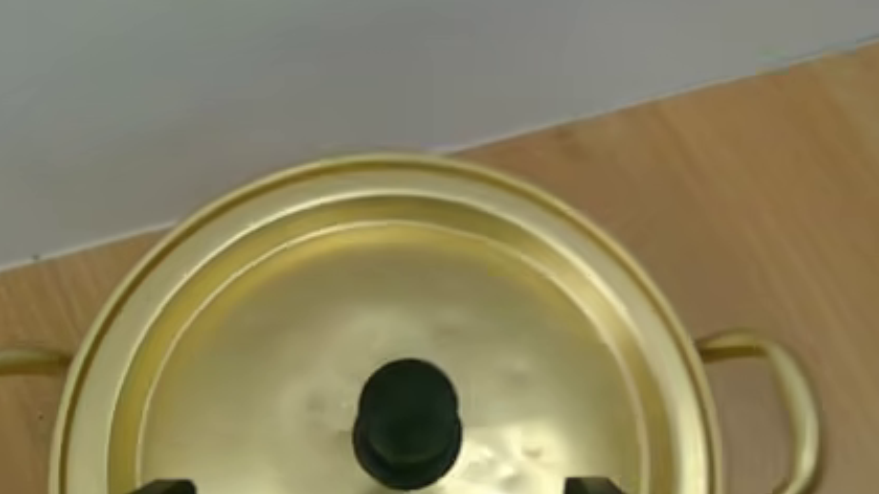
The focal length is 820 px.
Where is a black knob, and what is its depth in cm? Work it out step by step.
Location: (404, 434)
Edges: (408, 361), (408, 488)
Span in pixels = 488 − 361 = 127 px
Real span ≈ 3.0 cm
Depth = focal length × real span ÷ span in pixels = 820 × 3.0 ÷ 127 = 19.4 cm
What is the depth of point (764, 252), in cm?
33.0
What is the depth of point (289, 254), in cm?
22.5
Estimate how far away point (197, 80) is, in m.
0.245
